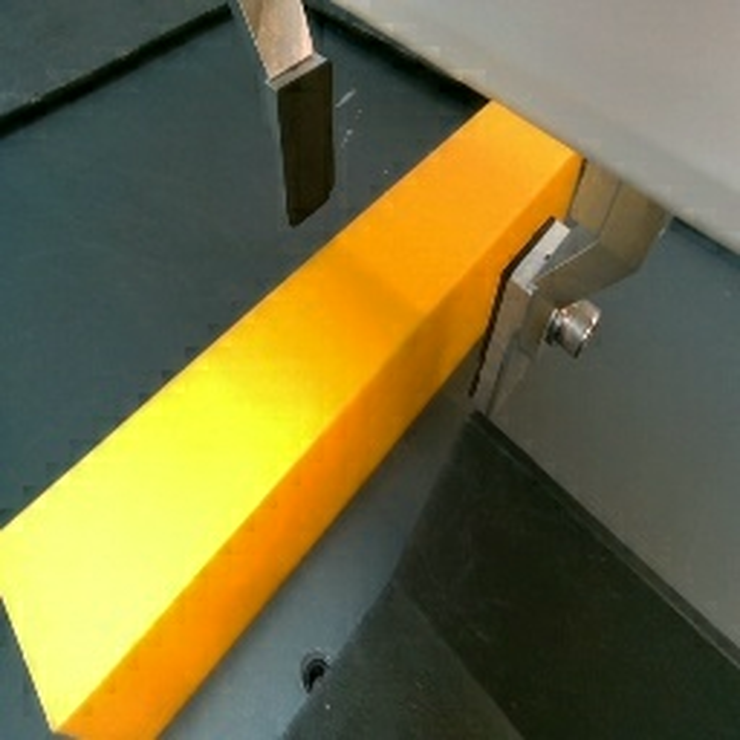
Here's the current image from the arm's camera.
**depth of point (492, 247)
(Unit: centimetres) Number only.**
13.8

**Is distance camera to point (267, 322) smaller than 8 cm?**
No

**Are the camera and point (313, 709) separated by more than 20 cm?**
No

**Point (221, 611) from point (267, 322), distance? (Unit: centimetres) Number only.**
5.6

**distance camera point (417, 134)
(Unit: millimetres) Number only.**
234

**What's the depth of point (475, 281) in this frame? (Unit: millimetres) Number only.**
138

